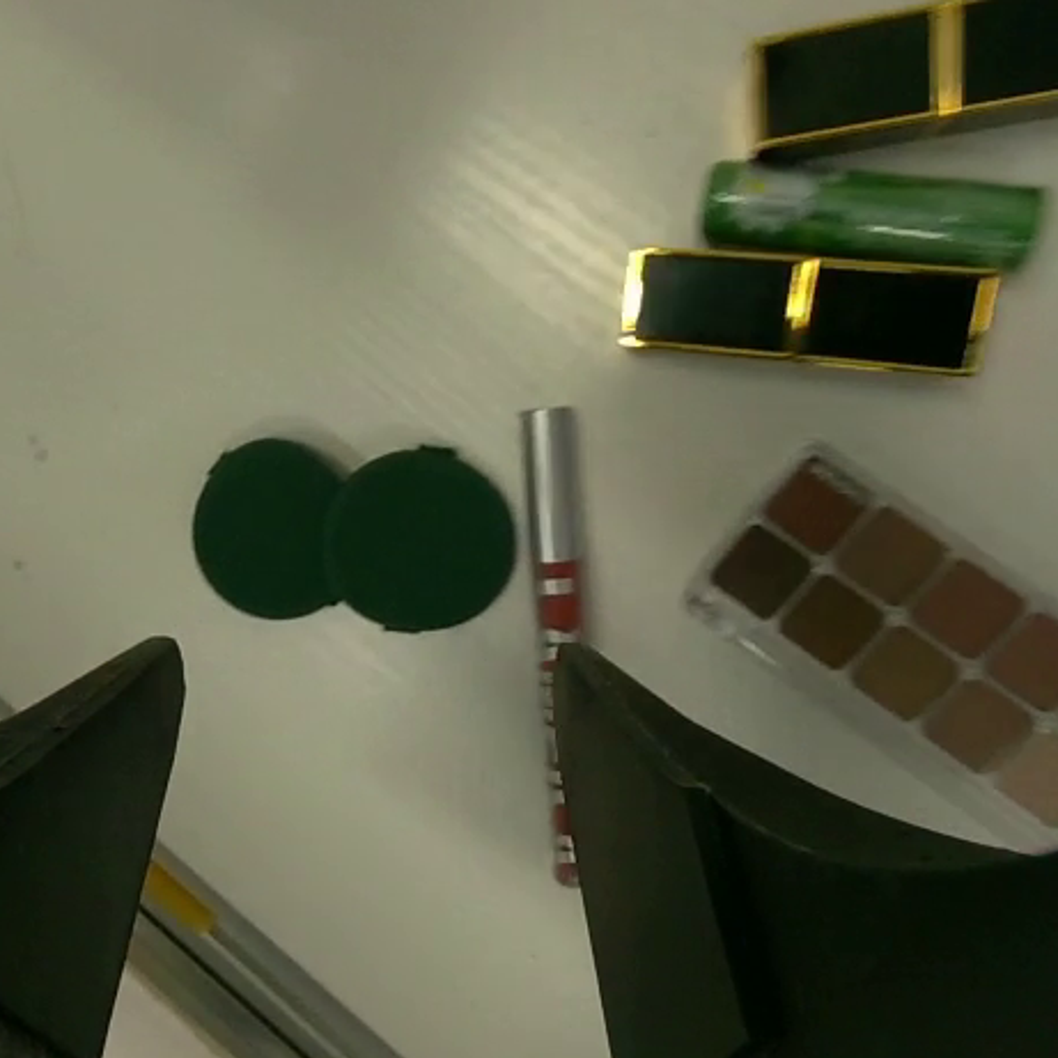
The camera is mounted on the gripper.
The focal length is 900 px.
Side to side, the width of the green tube is about two centimetres.
In the real scene, the brown-pink palette strip at (907,632) and the silver-and-red stick at (558,584) are separated by eight centimetres, point to point.
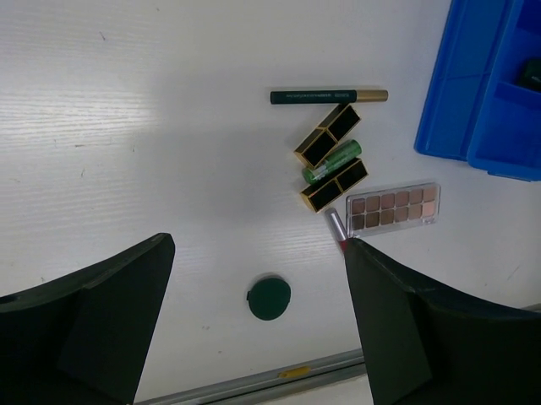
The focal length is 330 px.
Side to side, the width of the dark-green disc is about five centimetres.
In the real scene, the pink stick at (336,226) and the brown-pink palette strip at (394,206) are separated by eight centimetres, point to point.
